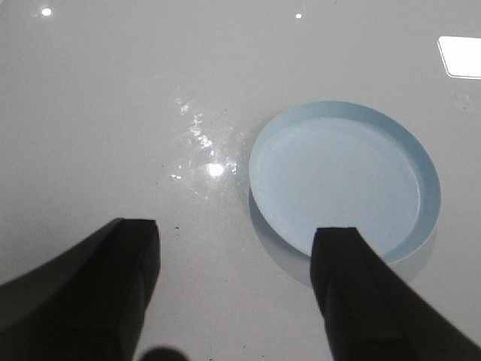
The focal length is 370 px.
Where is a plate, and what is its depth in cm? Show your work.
Location: (333, 163)
Edges: (249, 171), (440, 189)
Apparent span = sqrt((440 - 249)^2 + (189 - 171)^2) = 192 px
Actual span ≈ 18.7 cm
Depth = focal length * actual span / apparent span = 370 * 18.7 / 192 = 36.0 cm
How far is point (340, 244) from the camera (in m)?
0.102
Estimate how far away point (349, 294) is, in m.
0.083
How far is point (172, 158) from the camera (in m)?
0.387
